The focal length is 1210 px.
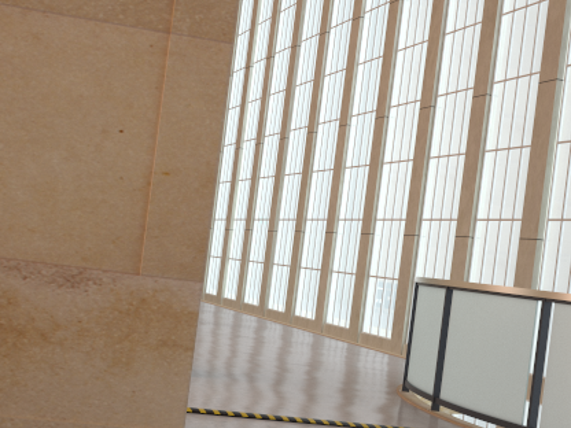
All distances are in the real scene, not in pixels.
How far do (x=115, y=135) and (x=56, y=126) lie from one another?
0.50 metres

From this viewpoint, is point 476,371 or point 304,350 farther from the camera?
point 304,350

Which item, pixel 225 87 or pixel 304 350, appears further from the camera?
pixel 304 350

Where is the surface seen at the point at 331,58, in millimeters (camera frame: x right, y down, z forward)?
(1568, -5353, 42101)

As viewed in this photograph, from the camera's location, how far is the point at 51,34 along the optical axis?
1004 centimetres

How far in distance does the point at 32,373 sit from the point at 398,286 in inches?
947

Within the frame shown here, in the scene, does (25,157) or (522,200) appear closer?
(25,157)

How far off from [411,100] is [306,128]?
30.8 feet

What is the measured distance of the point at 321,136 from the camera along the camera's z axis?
4196 cm

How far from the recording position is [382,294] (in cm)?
3488

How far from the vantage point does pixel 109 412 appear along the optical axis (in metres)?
10.1

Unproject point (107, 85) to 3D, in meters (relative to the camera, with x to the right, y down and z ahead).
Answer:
(-1.49, -1.08, 10.18)

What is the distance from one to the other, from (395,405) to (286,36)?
32.8 meters

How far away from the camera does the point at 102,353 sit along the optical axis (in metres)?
10.1

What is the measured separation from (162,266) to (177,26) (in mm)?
2042

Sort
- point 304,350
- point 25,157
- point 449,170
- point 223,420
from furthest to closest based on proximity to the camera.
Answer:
point 449,170
point 304,350
point 223,420
point 25,157

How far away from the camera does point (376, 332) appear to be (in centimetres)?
3486

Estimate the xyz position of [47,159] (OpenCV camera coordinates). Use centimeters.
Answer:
(-198, -45, 1002)

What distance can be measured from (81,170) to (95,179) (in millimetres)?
134

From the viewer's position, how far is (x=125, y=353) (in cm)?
1019

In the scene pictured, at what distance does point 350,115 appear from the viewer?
39257 millimetres

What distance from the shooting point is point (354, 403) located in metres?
15.9

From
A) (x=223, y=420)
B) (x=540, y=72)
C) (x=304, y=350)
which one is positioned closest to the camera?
(x=223, y=420)
